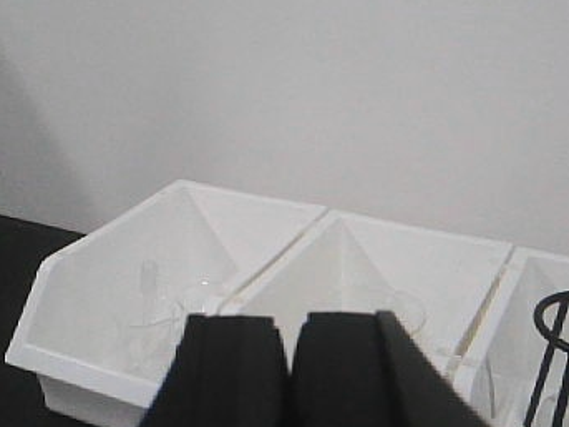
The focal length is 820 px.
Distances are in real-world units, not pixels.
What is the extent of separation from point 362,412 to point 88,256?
574mm

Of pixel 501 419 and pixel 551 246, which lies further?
pixel 551 246

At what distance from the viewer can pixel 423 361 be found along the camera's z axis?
0.104 metres

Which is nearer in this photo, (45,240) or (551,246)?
(551,246)

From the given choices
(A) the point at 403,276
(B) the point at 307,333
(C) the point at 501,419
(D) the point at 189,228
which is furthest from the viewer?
(D) the point at 189,228

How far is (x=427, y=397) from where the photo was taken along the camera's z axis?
0.094 m

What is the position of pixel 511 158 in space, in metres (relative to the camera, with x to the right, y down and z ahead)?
(0.189, -0.045, 0.673)

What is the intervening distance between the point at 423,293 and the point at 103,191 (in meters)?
0.395

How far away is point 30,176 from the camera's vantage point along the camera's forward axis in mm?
941

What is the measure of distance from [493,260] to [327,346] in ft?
1.748

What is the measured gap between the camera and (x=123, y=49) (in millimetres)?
816

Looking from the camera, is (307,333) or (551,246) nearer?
(307,333)

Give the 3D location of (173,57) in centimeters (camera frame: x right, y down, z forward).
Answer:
(-10.9, -15.3, 79.1)

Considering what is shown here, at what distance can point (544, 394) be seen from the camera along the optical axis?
1.780 feet

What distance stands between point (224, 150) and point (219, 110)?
4.1 centimetres

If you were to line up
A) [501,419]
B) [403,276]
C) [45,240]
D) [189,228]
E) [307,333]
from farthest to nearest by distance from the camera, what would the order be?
[45,240] → [189,228] → [403,276] → [501,419] → [307,333]

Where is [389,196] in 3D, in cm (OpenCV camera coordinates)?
(9.5, -1.5, 73.9)

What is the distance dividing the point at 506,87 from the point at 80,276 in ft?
1.213

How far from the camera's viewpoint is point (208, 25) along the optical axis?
0.761 meters

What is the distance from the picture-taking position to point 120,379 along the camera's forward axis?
0.560 meters

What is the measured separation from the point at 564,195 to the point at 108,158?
0.471m

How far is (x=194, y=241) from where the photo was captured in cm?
75.6

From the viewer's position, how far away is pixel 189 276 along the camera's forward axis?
29.73 inches
